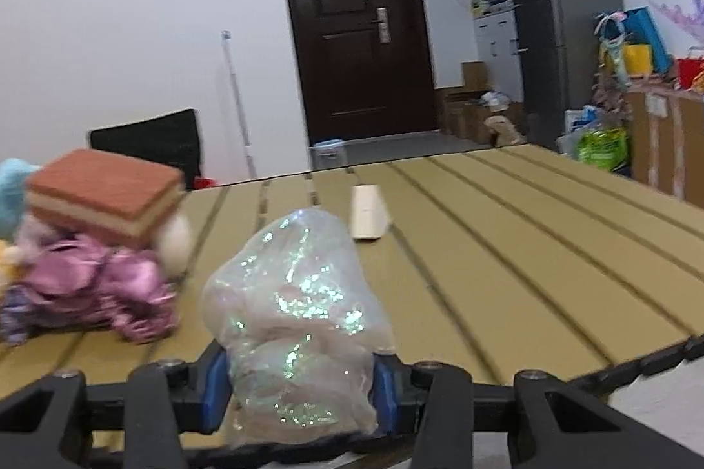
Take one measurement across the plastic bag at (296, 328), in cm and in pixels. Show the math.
True size ≈ 4.2 cm
Edges: (224, 346), (382, 309)
Size in pixels = √((382 - 224)² + (346 - 309)²) = 162 px
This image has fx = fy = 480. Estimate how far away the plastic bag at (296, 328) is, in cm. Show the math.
Depth = focal length · true size / size in pixels = 480 · 4.2 / 162 = 12.4 cm
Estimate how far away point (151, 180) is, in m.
0.323
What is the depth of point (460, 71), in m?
3.946
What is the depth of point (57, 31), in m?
1.676
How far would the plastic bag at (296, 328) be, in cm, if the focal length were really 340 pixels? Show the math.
Depth = focal length · true size / size in pixels = 340 · 4.2 / 162 = 8.8 cm
